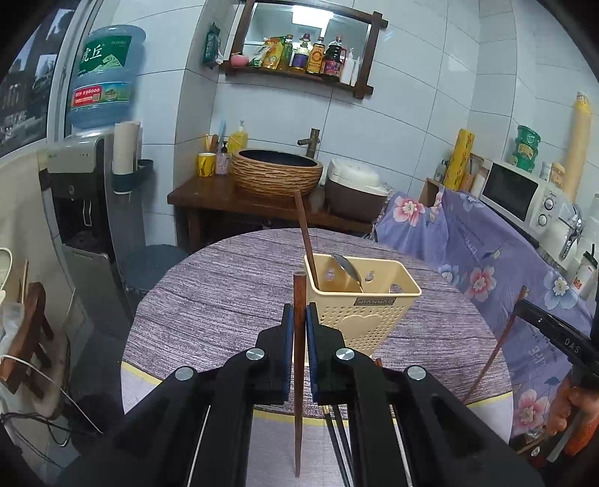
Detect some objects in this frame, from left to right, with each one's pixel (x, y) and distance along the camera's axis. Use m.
1. round stool: [144, 268], 0.739 m
2. yellow mug: [206, 161], 0.940 m
3. woven basin: [265, 173], 0.759 m
4. metal spoon: [341, 261], 0.269 m
5. brown rice cooker: [354, 191], 0.744 m
6. beige plastic basket: [365, 319], 0.258 m

